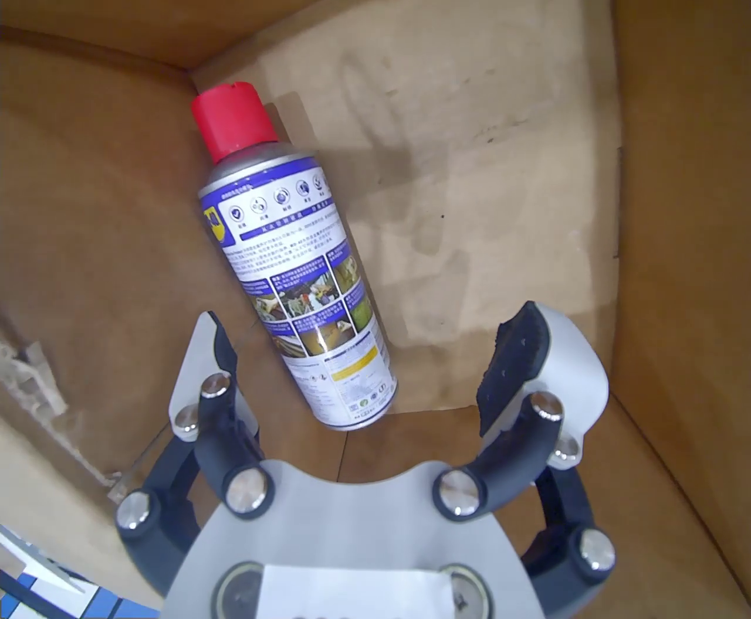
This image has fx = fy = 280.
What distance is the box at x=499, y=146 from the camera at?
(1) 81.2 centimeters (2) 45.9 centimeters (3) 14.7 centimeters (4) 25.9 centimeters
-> 3
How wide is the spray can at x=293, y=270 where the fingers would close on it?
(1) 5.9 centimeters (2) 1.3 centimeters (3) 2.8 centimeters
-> 1
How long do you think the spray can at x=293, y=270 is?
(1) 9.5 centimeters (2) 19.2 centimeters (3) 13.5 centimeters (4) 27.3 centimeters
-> 2
